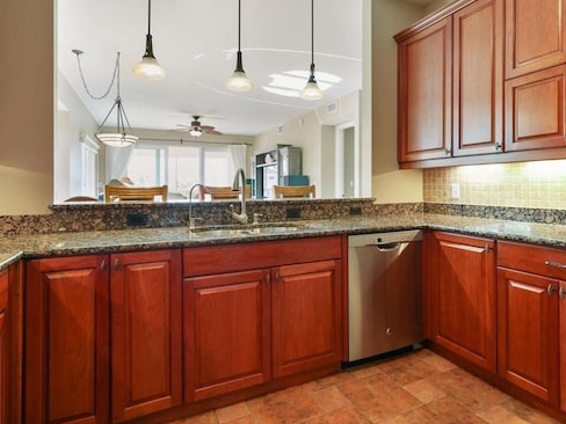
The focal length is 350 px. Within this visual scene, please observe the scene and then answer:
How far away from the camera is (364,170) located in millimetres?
2851

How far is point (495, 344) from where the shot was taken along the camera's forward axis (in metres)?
1.89

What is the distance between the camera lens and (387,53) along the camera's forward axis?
278 cm

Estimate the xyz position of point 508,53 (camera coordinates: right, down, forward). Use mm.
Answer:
(1327, -932, 1997)

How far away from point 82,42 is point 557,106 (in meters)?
4.02

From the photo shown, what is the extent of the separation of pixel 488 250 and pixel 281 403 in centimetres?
140

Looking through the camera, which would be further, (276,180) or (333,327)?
(276,180)

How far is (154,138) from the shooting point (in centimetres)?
857

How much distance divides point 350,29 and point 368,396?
307cm

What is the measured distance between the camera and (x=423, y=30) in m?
2.55

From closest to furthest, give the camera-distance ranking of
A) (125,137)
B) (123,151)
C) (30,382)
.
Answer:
(30,382) < (125,137) < (123,151)

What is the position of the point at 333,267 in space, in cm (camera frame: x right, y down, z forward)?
(30, 32, 205)

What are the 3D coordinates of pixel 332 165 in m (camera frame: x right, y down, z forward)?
(0.90, -0.86, 6.34)

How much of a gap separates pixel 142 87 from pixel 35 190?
3691mm

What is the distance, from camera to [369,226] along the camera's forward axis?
2.17 metres

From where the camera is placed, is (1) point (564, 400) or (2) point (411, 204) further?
(2) point (411, 204)

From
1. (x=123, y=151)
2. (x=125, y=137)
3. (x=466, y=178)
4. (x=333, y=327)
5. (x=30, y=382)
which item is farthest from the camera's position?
(x=123, y=151)

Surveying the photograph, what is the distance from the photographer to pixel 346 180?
6379 millimetres

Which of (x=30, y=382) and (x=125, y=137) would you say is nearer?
(x=30, y=382)

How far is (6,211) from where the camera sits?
1.90m

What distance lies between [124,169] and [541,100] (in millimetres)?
8275

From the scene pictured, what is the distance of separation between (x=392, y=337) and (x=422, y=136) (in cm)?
147

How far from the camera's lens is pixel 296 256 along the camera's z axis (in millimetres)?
1944
